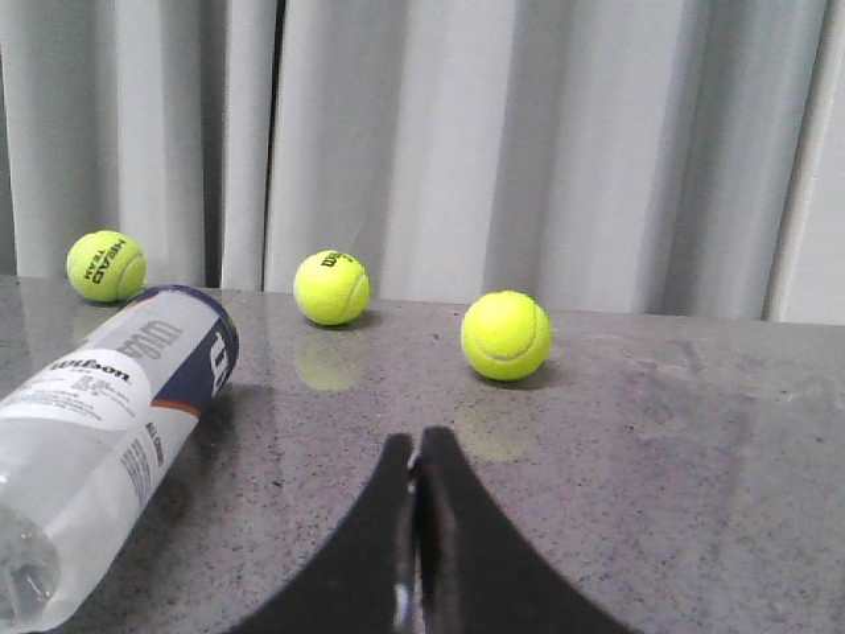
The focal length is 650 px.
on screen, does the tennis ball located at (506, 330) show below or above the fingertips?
Above
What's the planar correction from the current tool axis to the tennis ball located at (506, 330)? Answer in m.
Right 0.058 meters / down 0.112 meters
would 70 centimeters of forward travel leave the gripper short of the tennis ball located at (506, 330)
No
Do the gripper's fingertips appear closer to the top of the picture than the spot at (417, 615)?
Yes
